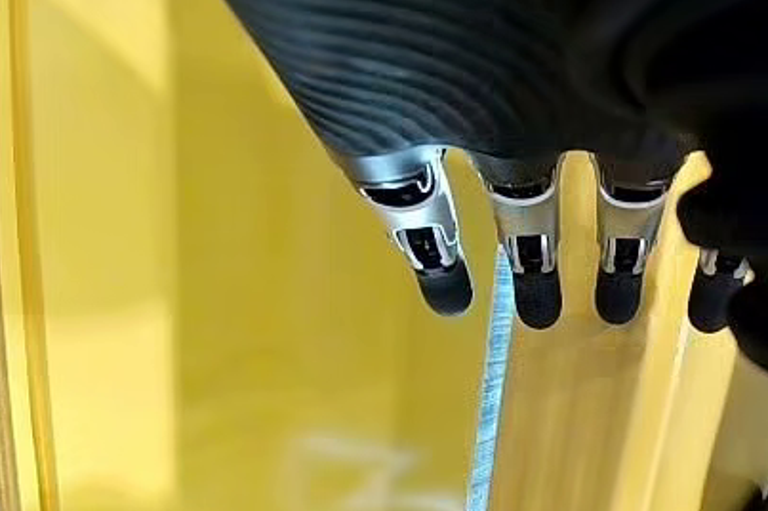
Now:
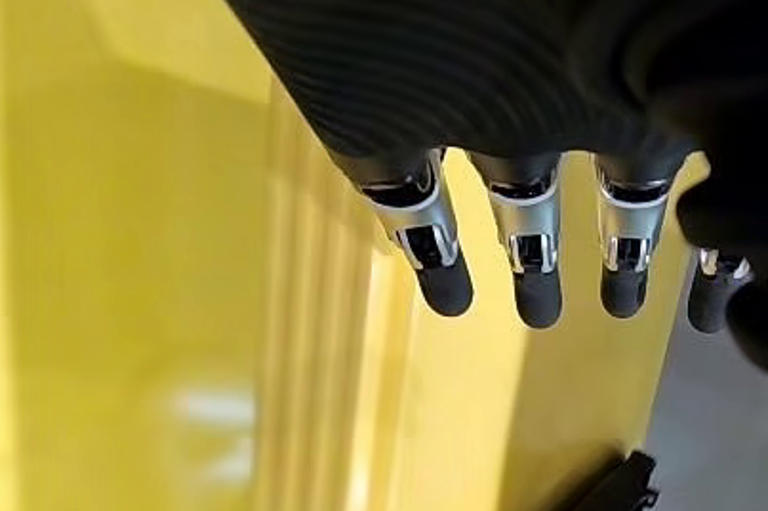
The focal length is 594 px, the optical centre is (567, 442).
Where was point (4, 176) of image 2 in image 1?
[178, 230]
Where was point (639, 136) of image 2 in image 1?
on the gripper
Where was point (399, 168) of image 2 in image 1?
on the gripper
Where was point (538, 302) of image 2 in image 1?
on the gripper
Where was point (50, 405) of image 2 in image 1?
[206, 450]
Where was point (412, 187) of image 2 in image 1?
on the gripper
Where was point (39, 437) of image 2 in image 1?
[195, 482]
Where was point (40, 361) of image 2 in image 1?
[201, 408]
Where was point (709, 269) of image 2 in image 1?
on the gripper
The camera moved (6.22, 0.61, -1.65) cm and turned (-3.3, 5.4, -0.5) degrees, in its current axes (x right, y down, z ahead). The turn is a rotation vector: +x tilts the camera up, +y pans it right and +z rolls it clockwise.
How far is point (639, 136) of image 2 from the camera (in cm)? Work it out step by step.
Same point in image 1: it moves with the camera, so can't triangulate
Depth by eye ≈ 9.2 cm
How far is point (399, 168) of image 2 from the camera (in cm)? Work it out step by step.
Same point in image 1: it moves with the camera, so can't triangulate
Depth by eye ≈ 10.9 cm
